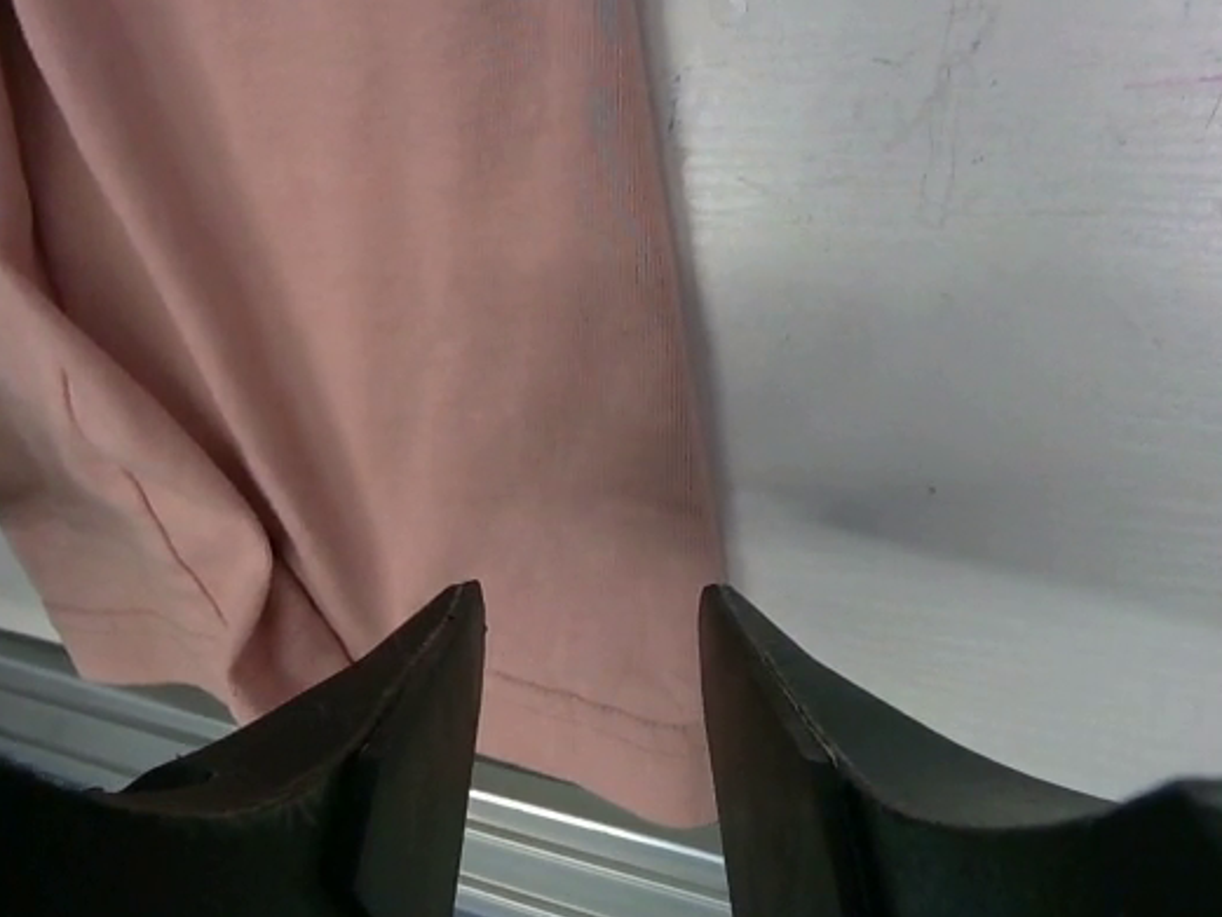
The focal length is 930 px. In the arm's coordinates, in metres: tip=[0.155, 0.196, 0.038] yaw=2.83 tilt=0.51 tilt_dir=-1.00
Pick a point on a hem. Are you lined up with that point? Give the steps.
Hem: pixel (580, 693)
Spot straight below the gripper: (646, 523)
Gap right in the picture ≈ -0.013 m
Gap up in the picture ≈ -0.045 m
Picture right, in the arm's axes = (cos(yaw), sin(yaw)) = (cos(2.83), sin(2.83)) = (-0.952, 0.307)
Picture up, in the arm's axes = (-sin(yaw), cos(yaw)) = (-0.307, -0.952)
Move = gap right * picture right + gap up * picture up = -0.013 * (-0.952, 0.307) + (-0.045) * (-0.307, -0.952) = (0.026, 0.039) m
Target = tip + move = (0.155, 0.196) + (0.026, 0.039) = (0.181, 0.235) m
Length of the move = sqrt(0.026^2 + 0.039^2) = 0.047 m
Lined up (within 0.02 m)? 0.047 >= 0.02, so no
